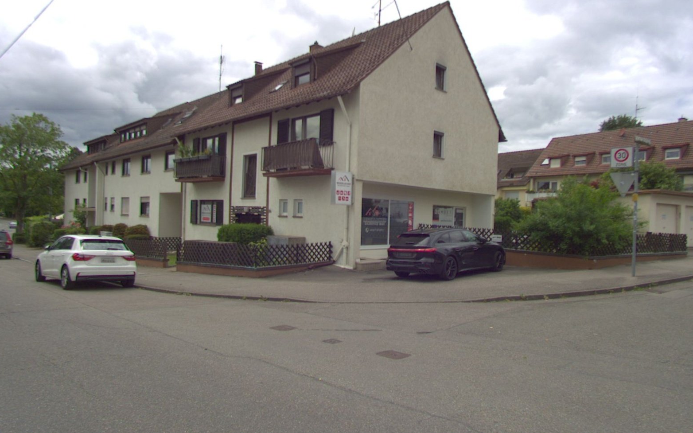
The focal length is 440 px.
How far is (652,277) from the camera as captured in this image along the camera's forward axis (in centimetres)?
1212

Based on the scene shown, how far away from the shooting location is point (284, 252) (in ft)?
49.4

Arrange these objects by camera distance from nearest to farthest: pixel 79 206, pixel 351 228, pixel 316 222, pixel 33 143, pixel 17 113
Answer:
pixel 351 228, pixel 316 222, pixel 79 206, pixel 17 113, pixel 33 143

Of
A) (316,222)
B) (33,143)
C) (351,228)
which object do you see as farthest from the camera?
(33,143)

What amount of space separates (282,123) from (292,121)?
1.43 ft

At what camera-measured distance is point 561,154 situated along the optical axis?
2119 inches

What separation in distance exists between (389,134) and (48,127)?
143ft

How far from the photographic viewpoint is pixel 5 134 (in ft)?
150

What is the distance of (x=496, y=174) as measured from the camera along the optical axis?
873 inches

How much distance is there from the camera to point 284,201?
1819cm

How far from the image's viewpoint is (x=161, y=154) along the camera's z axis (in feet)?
88.4

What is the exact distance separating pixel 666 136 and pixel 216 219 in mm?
46818

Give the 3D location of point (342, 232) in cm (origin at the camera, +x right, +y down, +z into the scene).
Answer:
(-14, 53, 1552)

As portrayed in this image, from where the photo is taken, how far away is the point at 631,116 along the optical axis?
65878 millimetres

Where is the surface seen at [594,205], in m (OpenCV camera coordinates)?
(8.15, -0.34, 14.68)

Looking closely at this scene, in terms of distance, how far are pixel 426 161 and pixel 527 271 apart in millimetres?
6645

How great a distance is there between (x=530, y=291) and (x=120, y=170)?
30576mm

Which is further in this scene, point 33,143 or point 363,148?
point 33,143

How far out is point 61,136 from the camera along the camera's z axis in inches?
1875

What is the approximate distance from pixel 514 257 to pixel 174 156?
62.9 ft

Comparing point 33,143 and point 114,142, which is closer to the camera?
point 114,142

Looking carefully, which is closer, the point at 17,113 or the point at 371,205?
the point at 371,205

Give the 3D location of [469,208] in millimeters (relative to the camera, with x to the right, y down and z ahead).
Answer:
(6242, -369, 22510)
